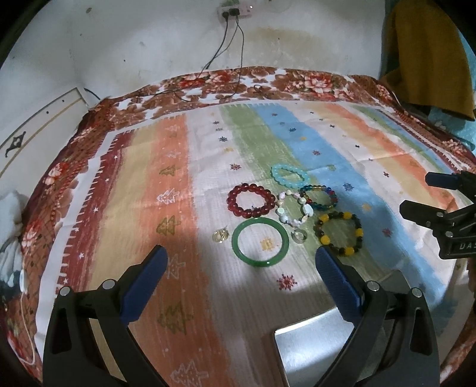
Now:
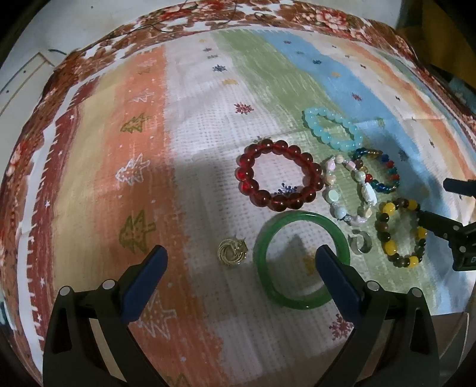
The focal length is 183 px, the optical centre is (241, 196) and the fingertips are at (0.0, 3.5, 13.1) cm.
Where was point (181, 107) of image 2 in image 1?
[198, 163]
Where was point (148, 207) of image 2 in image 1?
[177, 214]
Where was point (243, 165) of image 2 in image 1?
[230, 196]
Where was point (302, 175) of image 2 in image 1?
[264, 201]
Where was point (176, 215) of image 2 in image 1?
[193, 218]
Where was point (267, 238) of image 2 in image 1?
[240, 230]
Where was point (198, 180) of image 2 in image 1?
[206, 203]
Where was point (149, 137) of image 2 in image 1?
[178, 179]
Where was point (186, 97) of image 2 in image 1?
[201, 158]
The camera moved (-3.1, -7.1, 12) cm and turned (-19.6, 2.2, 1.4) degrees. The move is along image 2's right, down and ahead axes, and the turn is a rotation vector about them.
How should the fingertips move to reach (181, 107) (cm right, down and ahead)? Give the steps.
In image 1: (198, 163)
Lens distortion: too large to triangulate
Estimated depth ≈ 19.5 cm
Right of the camera ≈ -7.2 cm
Down from the camera ≈ -10.9 cm
Offset = (right, down, depth) − fingertips = (-7.2, -10.9, 19.5) − (0.0, 3.5, 13.1) = (-7.2, -14.4, 6.4) cm
Would the fingertips close on that exact spot? no
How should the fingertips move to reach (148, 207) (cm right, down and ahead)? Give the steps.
In image 1: (177, 214)
Lens distortion: small
Corrected for the turn = (177, 214) rotated by (19.6, -2.2, -1.4) degrees = (167, 152)
Shift in y = 152 − 207 = -55 px
Pixels from centre = 152 − 196 = -44 px
Depth = (focal length × move down − pixels from centre × move ahead) ÷ shift = (183 × (-7.1) − (-44) × 12) ÷ (-55) = (-1299.3 − (-528)) ÷ (-55) = -771.3 ÷ (-55) = 14.0 cm
Right of the camera ≈ -7.9 cm
Down from the camera ≈ 0.9 cm
Offset = (right, down, depth) − fingertips = (-7.9, 0.9, 14.0) − (0.0, 3.5, 13.1) = (-7.9, -2.6, 0.9) cm
Would the fingertips close on that exact spot? no
